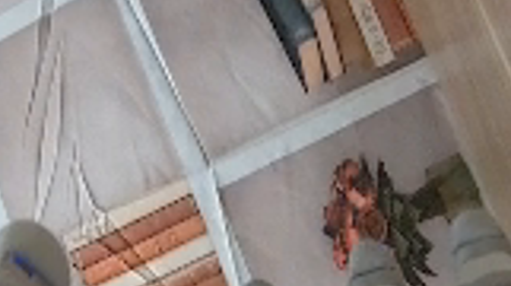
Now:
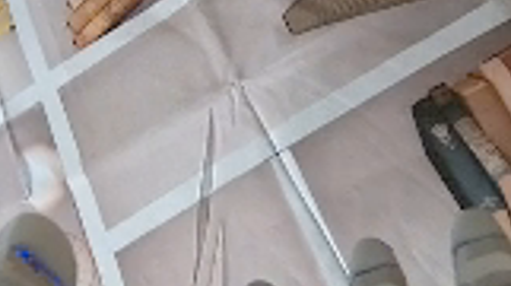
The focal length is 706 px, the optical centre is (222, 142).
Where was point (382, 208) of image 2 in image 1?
[209, 32]
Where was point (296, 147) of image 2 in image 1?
out of view
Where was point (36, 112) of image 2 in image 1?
out of view
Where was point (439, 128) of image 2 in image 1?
out of view
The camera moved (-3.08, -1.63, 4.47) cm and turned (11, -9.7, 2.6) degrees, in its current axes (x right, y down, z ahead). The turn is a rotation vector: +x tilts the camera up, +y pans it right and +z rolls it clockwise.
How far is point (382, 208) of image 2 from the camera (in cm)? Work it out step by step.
Same point in image 1: (209, 32)
Lens distortion: small, but non-square pixels can throw off triangulation
Depth ≈ 48.9 cm
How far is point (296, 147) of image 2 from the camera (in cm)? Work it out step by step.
Same point in image 1: out of view, so can't triangulate
Depth ≈ 52.2 cm
